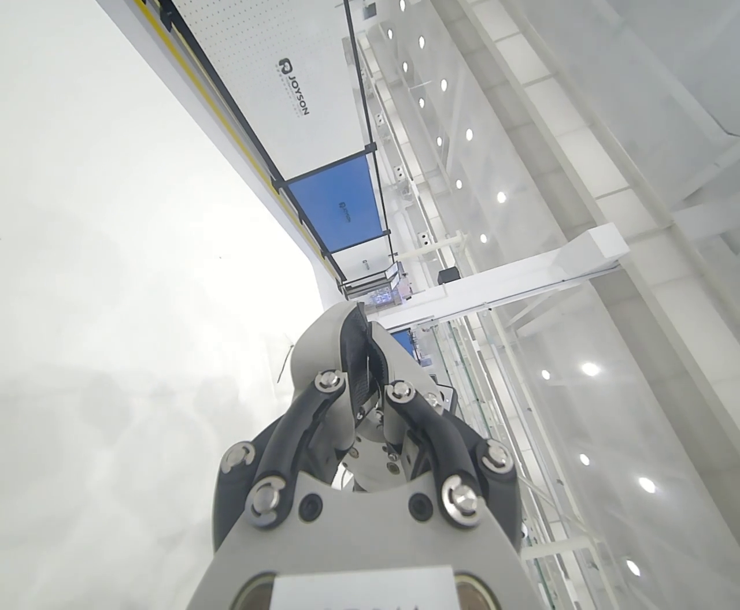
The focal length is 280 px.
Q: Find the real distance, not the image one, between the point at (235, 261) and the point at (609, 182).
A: 322 cm
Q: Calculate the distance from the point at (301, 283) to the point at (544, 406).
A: 464 cm
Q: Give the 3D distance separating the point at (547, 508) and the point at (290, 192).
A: 588 cm
